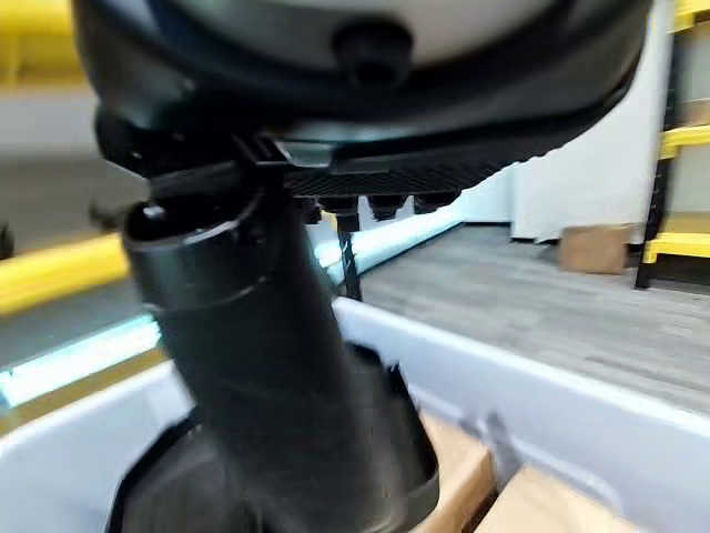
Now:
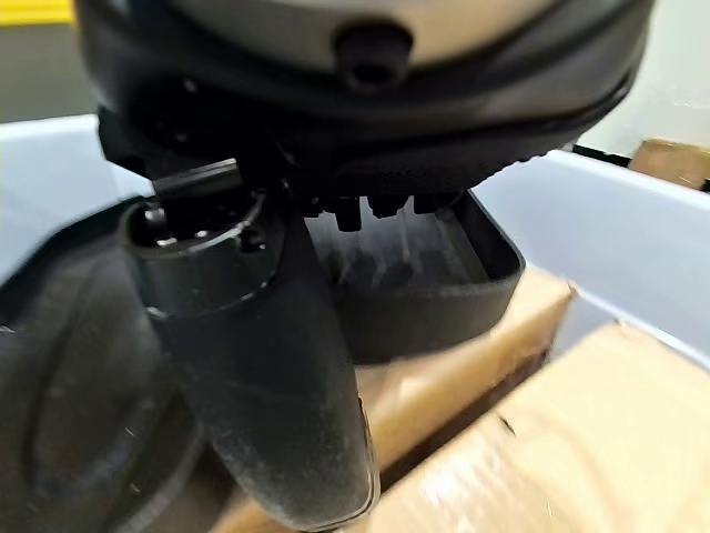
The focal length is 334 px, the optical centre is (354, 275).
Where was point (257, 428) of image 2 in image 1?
on the gripper
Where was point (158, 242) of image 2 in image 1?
on the gripper
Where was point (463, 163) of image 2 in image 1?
on the gripper
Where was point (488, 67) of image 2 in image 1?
on the gripper
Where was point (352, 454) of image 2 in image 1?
on the gripper
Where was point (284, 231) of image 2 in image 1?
on the gripper
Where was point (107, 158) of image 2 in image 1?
on the gripper
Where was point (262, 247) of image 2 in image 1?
on the gripper
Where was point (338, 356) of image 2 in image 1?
on the gripper
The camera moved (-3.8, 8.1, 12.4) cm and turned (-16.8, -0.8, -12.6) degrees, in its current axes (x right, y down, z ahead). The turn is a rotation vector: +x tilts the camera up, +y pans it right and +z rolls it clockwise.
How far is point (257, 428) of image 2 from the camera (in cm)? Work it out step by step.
Same point in image 1: it moves with the camera, so can't triangulate
Depth ≈ 7.0 cm
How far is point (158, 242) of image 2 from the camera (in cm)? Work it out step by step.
Same point in image 1: it moves with the camera, so can't triangulate
Depth ≈ 5.7 cm
